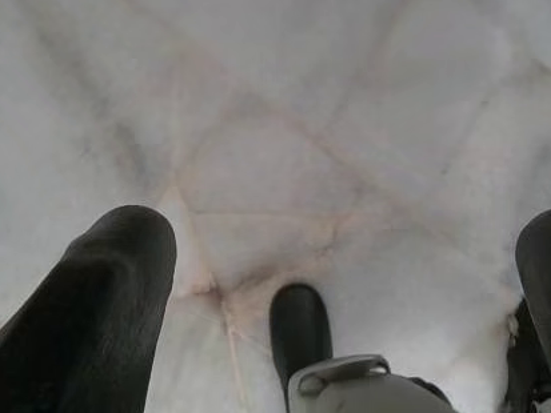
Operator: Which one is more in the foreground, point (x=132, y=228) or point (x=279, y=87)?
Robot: Point (x=132, y=228).
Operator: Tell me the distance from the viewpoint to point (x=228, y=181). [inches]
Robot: ~25.0 in.
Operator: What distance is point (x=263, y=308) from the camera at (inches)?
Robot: ~24.7 in.
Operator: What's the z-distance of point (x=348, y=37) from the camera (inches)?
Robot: ~25.0 in.
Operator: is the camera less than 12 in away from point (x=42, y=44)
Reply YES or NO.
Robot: NO.
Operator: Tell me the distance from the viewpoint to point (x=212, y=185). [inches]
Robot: ~25.0 in.
